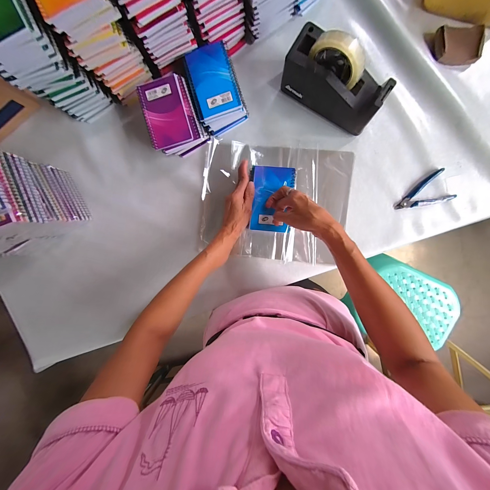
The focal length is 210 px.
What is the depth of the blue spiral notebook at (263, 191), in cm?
43.8
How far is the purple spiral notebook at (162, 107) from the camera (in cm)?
43.8
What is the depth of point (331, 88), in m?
0.377
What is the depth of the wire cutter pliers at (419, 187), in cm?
46.4
